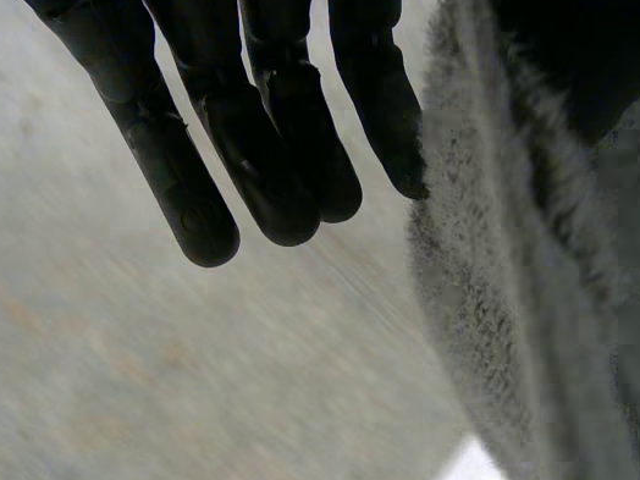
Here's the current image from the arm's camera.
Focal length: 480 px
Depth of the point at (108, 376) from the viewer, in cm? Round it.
64 cm
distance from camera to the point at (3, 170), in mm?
662 mm
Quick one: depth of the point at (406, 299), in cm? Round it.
73 cm
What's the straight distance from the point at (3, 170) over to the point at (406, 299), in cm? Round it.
59 cm
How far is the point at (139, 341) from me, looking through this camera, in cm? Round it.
65 cm
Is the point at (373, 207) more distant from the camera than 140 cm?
no
